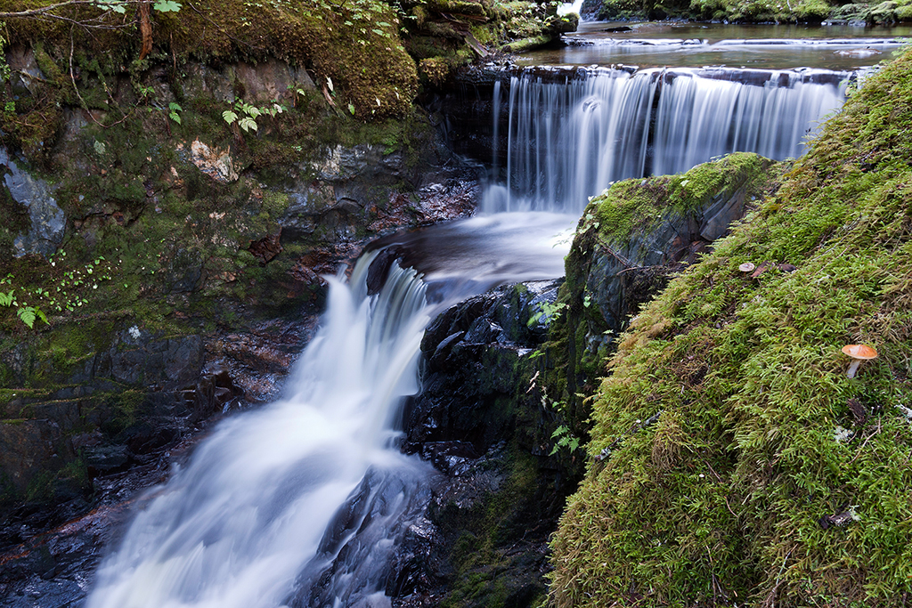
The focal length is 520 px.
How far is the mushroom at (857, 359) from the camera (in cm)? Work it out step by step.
Edge pixels: (842, 351), (876, 352)
Physical span ≈ 9.6 cm
Span in the image = sqrt((876 - 842)^2 + (352 - 351)^2) = 34 px
Distance from the camera = focal length * physical span / span in the image = 520 * 9.6 / 34 = 146.8 cm
